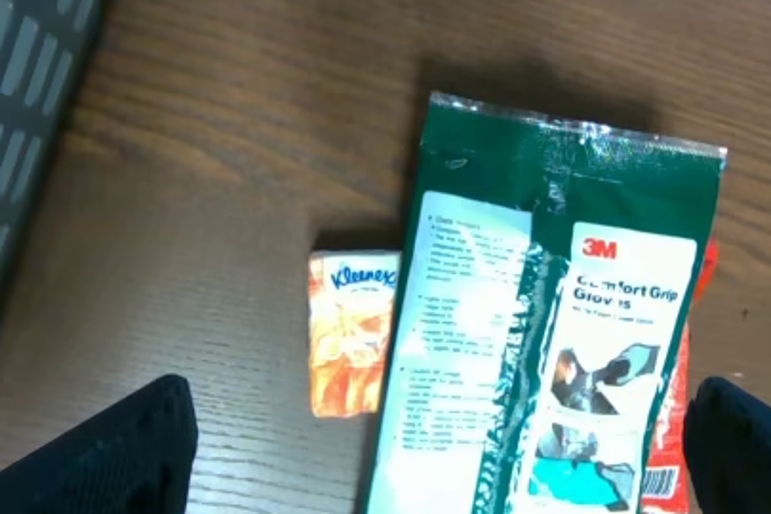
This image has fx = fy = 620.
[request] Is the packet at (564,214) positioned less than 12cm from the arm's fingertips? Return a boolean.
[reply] false
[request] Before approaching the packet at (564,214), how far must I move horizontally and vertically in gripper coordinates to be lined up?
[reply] right: 5.9cm, then down: 6.1cm
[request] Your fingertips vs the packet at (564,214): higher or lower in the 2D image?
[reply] lower
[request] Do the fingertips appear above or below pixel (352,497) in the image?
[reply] above
